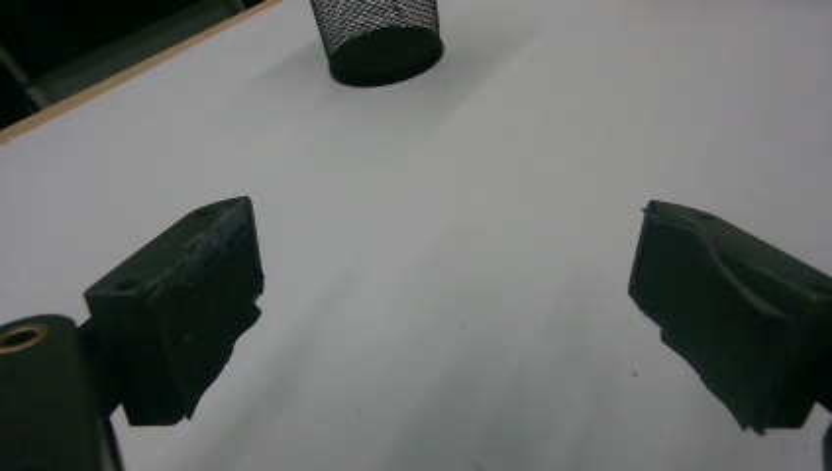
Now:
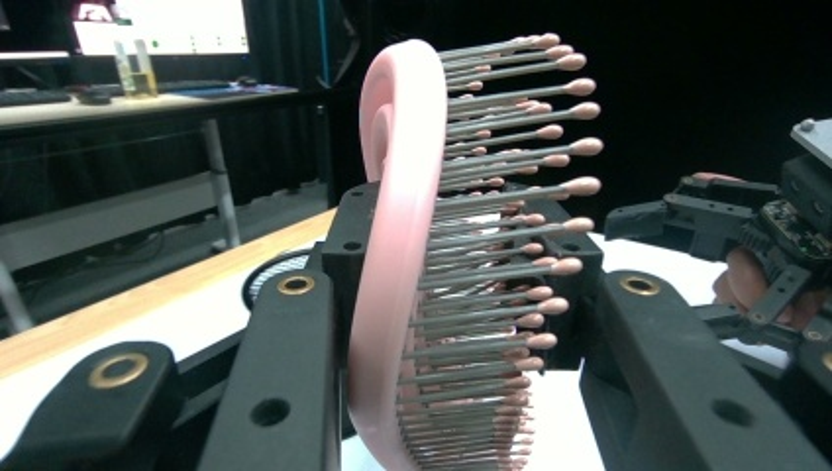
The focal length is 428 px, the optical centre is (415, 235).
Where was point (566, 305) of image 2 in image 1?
moved
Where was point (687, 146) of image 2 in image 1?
out of view
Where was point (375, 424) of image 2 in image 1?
moved
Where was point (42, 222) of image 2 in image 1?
[76, 68]
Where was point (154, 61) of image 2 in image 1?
out of view
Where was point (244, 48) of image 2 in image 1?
out of view
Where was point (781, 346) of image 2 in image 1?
out of view
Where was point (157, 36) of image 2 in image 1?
out of view
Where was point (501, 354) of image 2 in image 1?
moved
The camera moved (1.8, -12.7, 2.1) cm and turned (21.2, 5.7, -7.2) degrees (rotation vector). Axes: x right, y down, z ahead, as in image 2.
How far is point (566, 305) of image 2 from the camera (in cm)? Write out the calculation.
In image 1: it moved, so can't triangulate
Estimated depth ≈ 8.6 cm
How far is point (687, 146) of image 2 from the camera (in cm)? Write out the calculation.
In image 1: out of view, so can't triangulate
Estimated depth ≈ 93.6 cm
